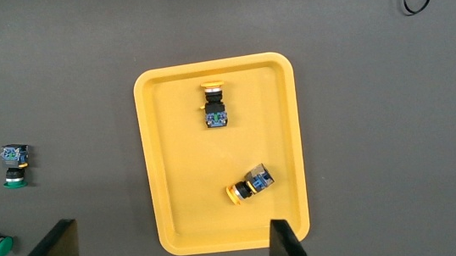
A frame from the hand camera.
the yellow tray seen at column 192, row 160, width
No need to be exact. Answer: 26 centimetres
